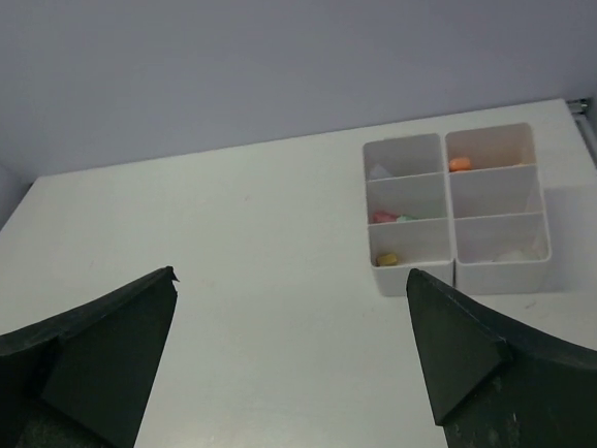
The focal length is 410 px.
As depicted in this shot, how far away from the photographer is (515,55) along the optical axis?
0.59 m

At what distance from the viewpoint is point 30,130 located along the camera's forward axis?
84.1 cm

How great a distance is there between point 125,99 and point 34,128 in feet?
0.80

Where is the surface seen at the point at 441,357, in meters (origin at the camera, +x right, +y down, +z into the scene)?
(0.039, 0.037, 0.110)

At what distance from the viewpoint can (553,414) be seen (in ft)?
0.20

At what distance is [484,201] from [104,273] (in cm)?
59.7

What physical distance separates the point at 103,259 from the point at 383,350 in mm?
504

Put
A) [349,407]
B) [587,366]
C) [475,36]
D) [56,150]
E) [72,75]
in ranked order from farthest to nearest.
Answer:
1. [56,150]
2. [72,75]
3. [475,36]
4. [349,407]
5. [587,366]

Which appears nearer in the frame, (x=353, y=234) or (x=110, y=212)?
(x=353, y=234)

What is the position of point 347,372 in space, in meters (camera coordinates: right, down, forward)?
(0.057, 0.172, 0.467)

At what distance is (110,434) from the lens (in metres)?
0.10

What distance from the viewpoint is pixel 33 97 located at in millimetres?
767

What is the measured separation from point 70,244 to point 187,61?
0.40 m

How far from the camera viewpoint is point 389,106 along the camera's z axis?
27.33 inches

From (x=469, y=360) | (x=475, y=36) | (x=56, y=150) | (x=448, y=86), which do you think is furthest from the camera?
(x=56, y=150)

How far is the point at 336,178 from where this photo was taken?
66.6 centimetres

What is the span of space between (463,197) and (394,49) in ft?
0.89

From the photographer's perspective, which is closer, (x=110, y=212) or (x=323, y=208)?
(x=323, y=208)

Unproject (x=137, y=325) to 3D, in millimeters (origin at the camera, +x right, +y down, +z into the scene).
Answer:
(-46, 29, 117)

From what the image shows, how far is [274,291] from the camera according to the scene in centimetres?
56.5

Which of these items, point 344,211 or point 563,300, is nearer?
point 563,300

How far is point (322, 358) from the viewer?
486 millimetres

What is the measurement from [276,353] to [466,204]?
0.30 m
